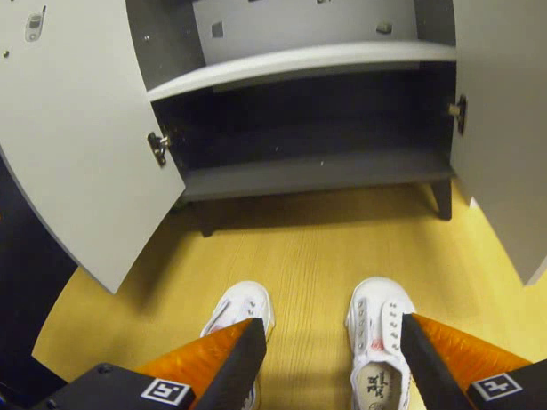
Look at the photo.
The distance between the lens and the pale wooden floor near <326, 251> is 46.7 cm.
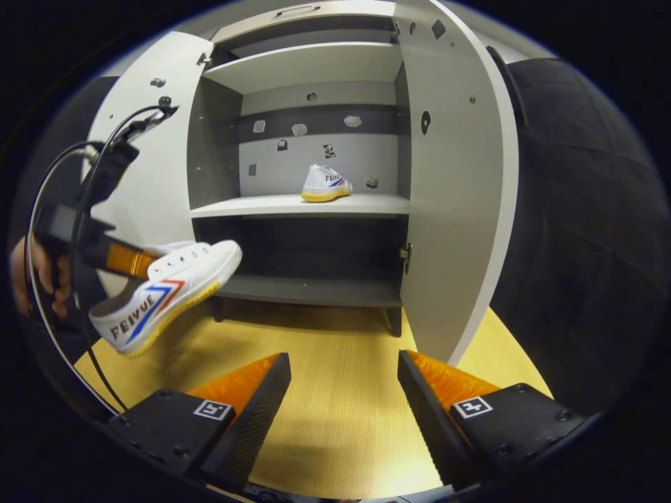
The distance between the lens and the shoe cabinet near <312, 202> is 40.0 cm.
